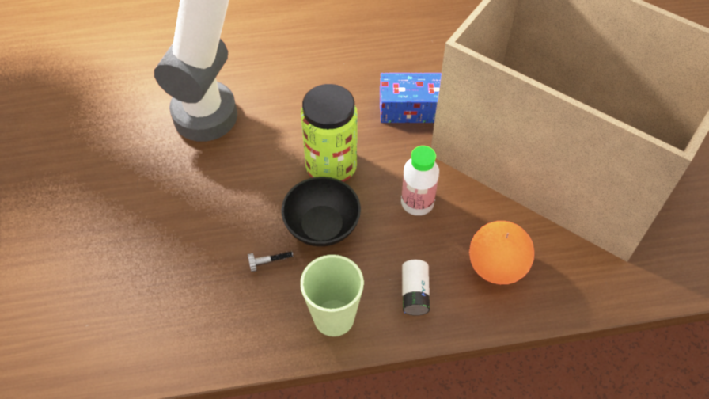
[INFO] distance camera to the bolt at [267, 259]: 95cm
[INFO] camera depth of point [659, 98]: 99cm
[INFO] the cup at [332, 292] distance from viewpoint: 92cm
